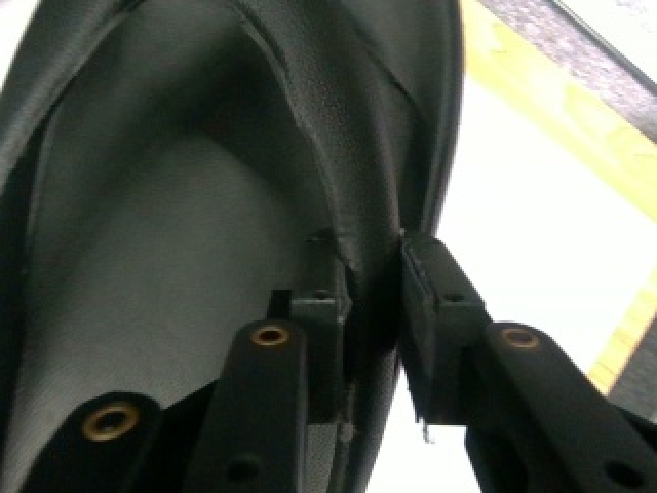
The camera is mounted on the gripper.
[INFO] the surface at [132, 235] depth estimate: 143 mm
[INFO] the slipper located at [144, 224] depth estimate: 144 mm
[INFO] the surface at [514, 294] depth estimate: 336 mm
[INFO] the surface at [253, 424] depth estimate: 54 mm
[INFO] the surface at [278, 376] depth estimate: 63 mm
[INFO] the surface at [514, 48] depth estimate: 362 mm
